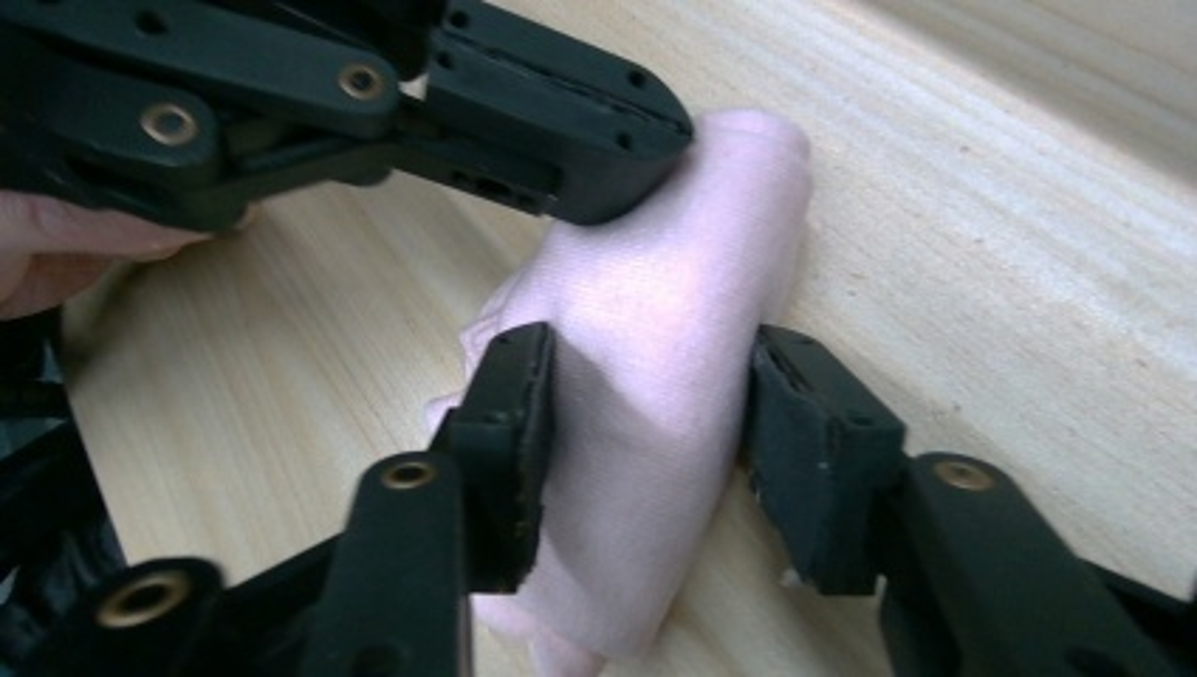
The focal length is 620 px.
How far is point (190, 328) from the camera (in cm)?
16.5
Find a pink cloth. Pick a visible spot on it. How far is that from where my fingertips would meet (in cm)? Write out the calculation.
Where the fingertips would meet: at (646, 373), depth ≈ 11.2 cm
Pink cloth: at (653, 289), depth ≈ 8.5 cm
Ahead = object depth - fingertip depth = 8.5 - 11.2 = -2.7 cm
Right of the fingertips ≈ -0.1 cm
Down from the fingertips ≈ -1.3 cm
Straight-line distance = √(ahead² + right² + down²) = √((-2.7)² + (-0.1)² + (-1.3)²) = 3.0 cm
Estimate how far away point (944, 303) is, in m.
0.105
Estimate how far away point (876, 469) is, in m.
0.064
